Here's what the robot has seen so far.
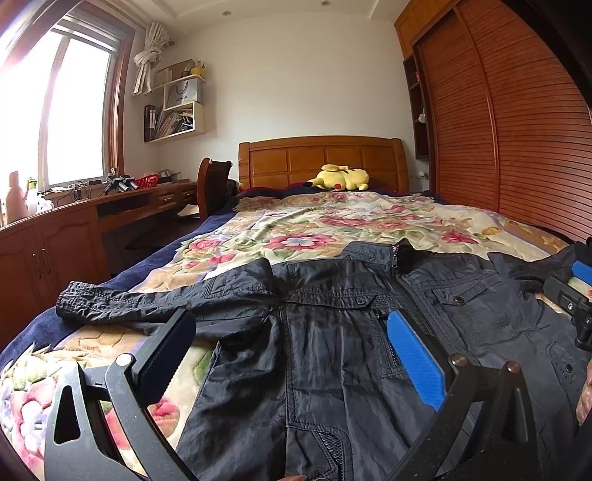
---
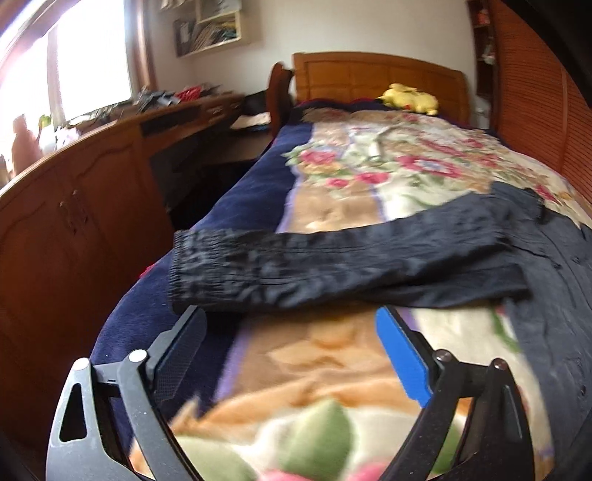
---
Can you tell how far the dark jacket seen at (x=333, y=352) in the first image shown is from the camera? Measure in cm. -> 23.3 centimeters
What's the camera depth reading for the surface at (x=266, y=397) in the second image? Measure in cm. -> 13.8 centimeters
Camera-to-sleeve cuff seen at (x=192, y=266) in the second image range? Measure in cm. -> 18.0 centimeters
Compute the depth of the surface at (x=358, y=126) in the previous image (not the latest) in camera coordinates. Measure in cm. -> 170.8 centimeters
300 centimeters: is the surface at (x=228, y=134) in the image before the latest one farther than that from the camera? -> no
